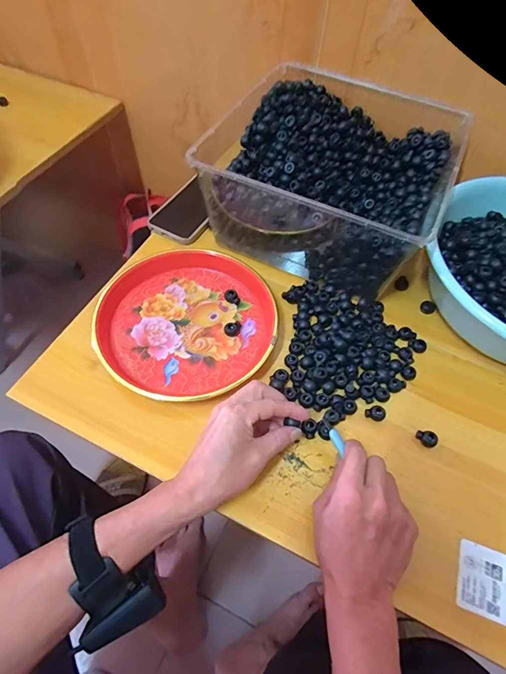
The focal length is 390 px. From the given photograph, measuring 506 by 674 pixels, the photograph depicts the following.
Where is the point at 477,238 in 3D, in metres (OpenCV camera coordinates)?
(0.290, -0.128, 0.505)

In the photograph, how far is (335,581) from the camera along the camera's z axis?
0.331 m

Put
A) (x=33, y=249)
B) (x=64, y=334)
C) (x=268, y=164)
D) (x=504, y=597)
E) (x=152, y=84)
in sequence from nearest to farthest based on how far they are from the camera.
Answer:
(x=504, y=597) → (x=64, y=334) → (x=268, y=164) → (x=152, y=84) → (x=33, y=249)

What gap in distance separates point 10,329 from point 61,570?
86.5 cm

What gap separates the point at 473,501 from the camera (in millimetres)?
403

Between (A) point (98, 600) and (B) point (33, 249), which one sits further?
(B) point (33, 249)

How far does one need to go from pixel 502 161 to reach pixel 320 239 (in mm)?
300

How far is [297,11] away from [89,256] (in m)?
0.749

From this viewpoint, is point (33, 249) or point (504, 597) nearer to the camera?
point (504, 597)

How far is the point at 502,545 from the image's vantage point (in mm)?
384

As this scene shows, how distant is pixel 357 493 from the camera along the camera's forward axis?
33.7 cm

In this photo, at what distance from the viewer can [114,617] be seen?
332mm

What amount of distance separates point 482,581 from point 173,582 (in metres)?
0.514

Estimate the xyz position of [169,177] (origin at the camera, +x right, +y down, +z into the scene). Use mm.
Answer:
(-184, -352, 860)

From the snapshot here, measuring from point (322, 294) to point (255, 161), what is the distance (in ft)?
0.683

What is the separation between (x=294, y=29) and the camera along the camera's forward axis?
0.523 metres

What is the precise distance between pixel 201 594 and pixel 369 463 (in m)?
0.586

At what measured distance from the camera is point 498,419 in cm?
44.4

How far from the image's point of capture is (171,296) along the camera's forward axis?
51.8 cm

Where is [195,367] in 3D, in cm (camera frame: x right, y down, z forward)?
(-6.9, 3.6, 46.8)

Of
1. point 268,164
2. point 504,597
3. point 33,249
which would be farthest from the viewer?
point 33,249

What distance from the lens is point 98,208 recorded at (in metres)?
0.936

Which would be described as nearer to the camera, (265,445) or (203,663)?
(265,445)
